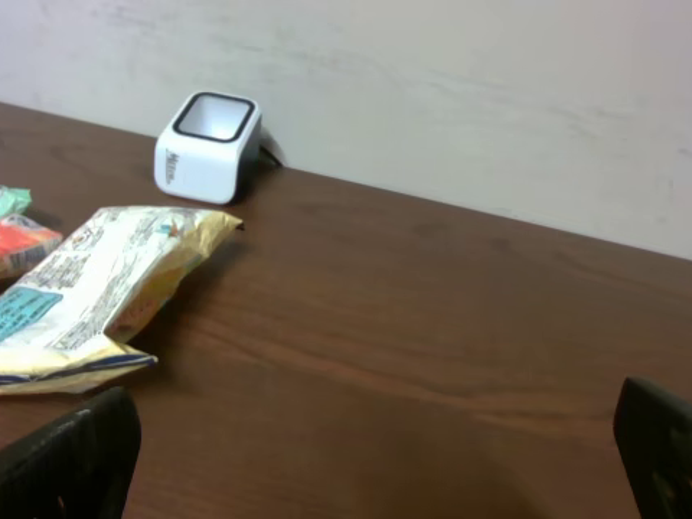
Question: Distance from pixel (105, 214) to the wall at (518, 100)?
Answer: 44.9 cm

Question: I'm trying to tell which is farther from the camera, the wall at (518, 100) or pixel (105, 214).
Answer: The wall at (518, 100)

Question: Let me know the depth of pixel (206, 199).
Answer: 50.9 cm

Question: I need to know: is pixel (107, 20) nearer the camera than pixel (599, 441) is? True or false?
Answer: False

